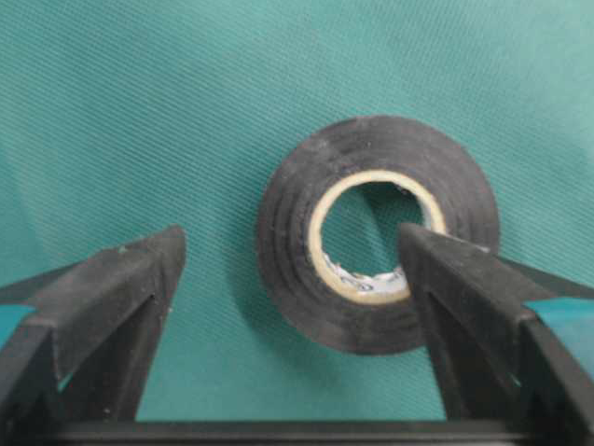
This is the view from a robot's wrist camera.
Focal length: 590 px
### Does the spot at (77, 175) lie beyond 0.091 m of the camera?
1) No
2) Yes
2)

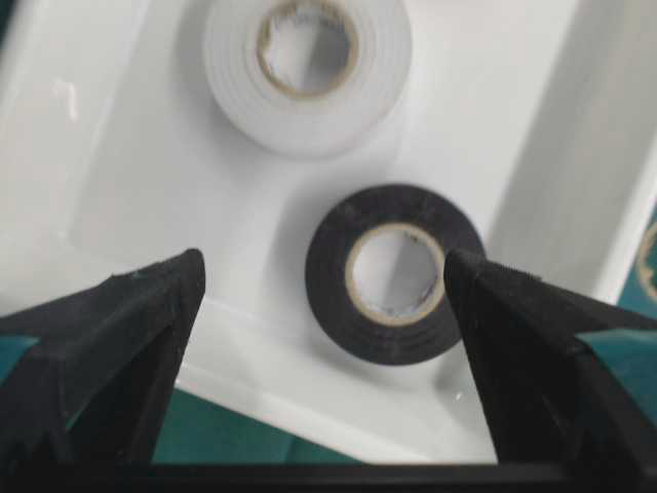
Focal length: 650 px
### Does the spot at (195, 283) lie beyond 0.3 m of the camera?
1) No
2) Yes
1)

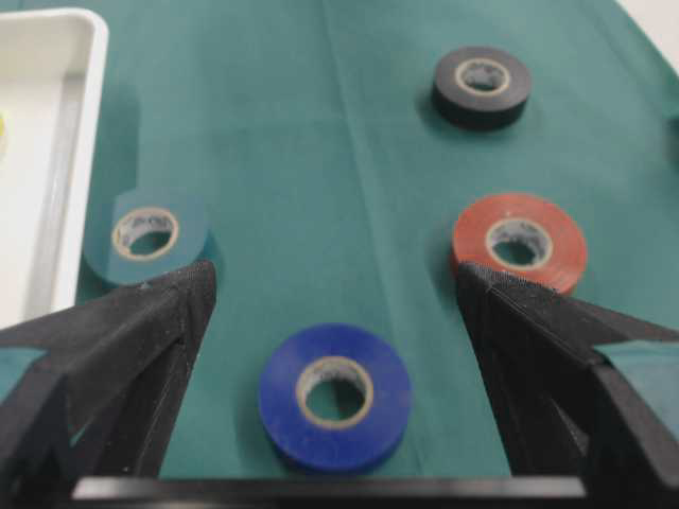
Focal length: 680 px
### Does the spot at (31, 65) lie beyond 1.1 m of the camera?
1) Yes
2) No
2)

